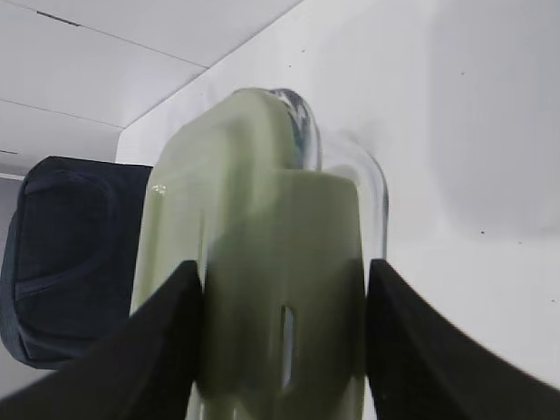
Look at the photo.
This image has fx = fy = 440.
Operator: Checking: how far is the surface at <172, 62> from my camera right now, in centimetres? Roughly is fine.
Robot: around 60 cm
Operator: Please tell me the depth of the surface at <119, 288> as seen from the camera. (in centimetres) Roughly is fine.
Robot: around 47 cm
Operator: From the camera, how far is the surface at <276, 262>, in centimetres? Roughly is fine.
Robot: around 9 cm
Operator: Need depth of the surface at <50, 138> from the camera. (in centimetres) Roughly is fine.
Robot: around 101 cm
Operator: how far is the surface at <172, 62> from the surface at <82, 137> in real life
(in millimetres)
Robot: around 495 mm
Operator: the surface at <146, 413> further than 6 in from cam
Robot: no
